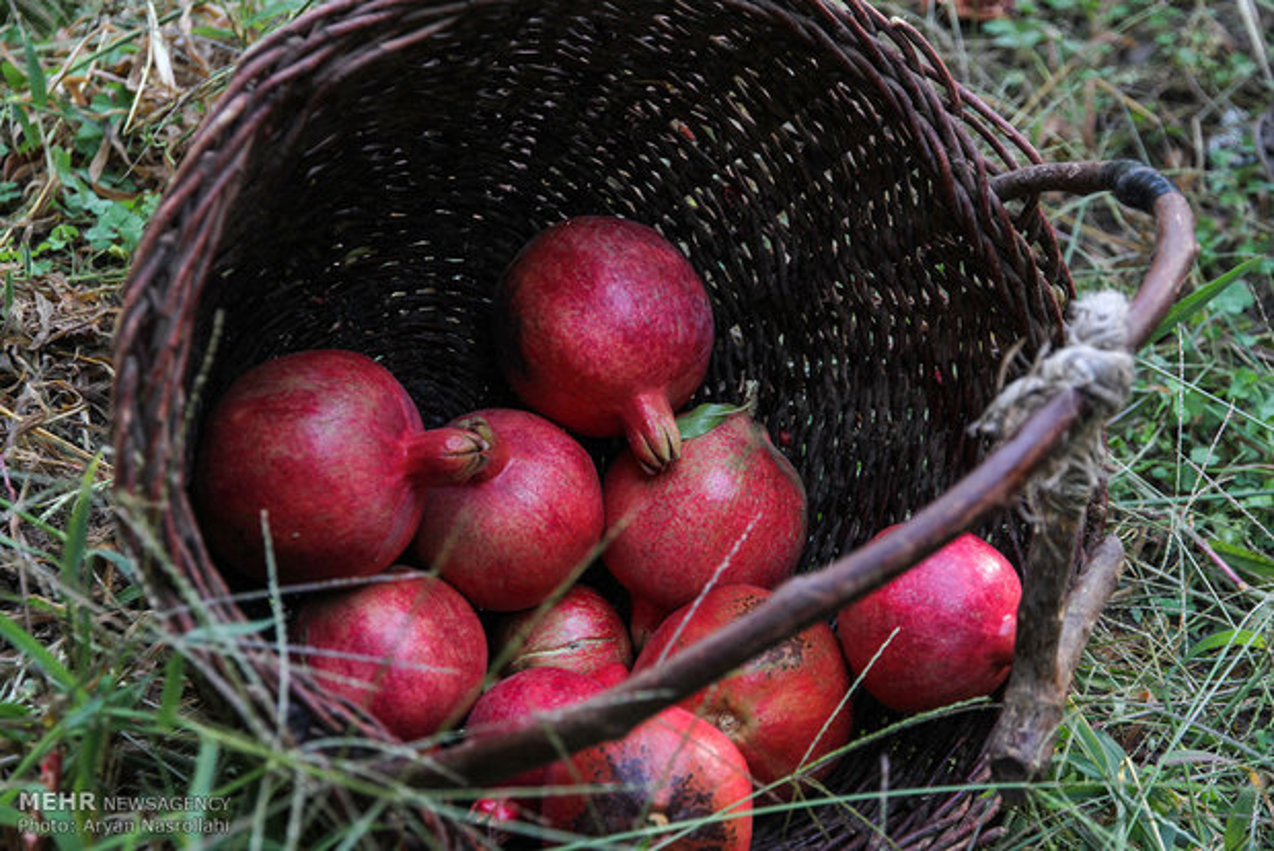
<question>The pomegranate calyx near (451, 453), length end to end?</question>
<answer>around 3.8 cm</answer>
<question>Edge to edge, how wide is the blemished pomegranate near (321, 467)?</question>
<answer>I'd put it at 9.1 cm.</answer>
<question>Any idea how wide the wooden stick near (1048, 664) is?</question>
<answer>My estimate is 2.3 cm.</answer>
<question>What width must the gripper clear to close on the pomegranate calyx near (451, 453)?</question>
<answer>About 2.3 cm, judging by the image.</answer>
